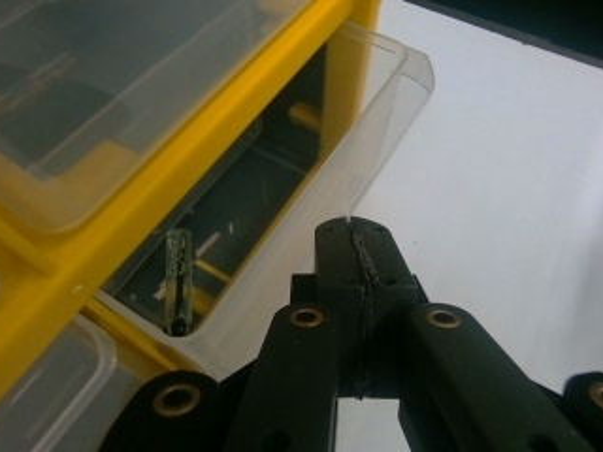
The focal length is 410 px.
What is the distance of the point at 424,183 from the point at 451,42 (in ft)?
0.438

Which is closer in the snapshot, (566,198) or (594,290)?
(594,290)

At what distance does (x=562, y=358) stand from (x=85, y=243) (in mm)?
206

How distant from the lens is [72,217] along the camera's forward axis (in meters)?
0.080

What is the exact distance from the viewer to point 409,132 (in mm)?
254

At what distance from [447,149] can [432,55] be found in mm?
86

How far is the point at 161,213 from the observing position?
0.312 ft

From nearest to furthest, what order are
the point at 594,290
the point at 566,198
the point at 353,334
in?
1. the point at 353,334
2. the point at 594,290
3. the point at 566,198

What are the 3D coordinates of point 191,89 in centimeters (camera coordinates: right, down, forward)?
(-2.6, -3.2, 9.7)

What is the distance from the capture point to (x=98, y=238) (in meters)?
0.083

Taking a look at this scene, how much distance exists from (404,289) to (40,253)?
6.6 centimetres

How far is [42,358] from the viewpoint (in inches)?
3.35

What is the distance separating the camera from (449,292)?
20.4 cm

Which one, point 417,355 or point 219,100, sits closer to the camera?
point 417,355

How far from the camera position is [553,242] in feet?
0.721

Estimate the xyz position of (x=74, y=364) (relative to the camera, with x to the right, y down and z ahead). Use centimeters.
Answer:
(-4.9, 3.0, 9.0)

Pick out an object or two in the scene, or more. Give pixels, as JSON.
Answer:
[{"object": "small glass-like tube", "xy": [178, 277]}, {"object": "clear drawer", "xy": [357, 161]}]

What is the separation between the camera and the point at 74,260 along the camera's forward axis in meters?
0.080
